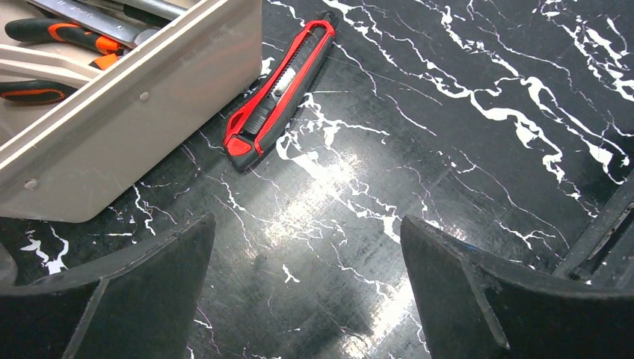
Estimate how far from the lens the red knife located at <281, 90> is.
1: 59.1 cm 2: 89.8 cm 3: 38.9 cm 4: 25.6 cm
4

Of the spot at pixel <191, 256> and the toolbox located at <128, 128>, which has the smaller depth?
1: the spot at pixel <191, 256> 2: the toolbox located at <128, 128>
1

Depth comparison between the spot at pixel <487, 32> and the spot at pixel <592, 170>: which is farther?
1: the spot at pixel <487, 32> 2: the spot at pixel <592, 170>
1

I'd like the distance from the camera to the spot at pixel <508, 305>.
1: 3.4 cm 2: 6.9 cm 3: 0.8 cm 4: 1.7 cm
2

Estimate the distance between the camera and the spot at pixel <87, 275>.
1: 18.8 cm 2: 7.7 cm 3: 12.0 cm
2

